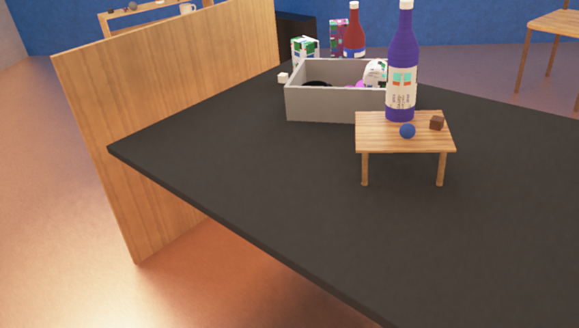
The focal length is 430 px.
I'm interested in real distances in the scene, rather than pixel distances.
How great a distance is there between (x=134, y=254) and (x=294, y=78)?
3.332ft

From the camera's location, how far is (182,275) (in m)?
1.773

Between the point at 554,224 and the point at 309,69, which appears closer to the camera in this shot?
the point at 554,224

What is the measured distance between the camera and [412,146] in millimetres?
1032

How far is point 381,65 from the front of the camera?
54.87 inches

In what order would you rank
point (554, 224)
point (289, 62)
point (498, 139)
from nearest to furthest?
point (554, 224) < point (498, 139) < point (289, 62)

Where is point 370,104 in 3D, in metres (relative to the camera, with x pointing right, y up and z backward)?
(0.251, 0.183, -1.338)

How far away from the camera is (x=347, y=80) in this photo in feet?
5.172

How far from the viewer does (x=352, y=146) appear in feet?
4.182

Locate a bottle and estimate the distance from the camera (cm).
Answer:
[402,68], 105.0 cm

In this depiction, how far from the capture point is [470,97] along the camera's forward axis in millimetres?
1473

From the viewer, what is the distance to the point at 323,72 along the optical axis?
62.27 inches

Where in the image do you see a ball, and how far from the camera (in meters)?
(407, 130), 1.036 meters

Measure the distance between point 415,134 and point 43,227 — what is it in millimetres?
1879

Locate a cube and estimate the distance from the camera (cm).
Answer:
(436, 123), 107.2 cm

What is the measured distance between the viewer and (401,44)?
1.028 meters

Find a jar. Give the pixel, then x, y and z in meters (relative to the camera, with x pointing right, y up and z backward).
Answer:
[375,74], at (0.276, 0.287, -1.376)

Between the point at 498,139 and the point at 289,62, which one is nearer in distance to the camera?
the point at 498,139

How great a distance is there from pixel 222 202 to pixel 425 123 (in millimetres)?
563

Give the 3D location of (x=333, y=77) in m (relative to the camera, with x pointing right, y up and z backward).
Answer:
(0.162, 0.317, -1.584)

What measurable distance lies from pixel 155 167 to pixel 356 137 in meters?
0.598
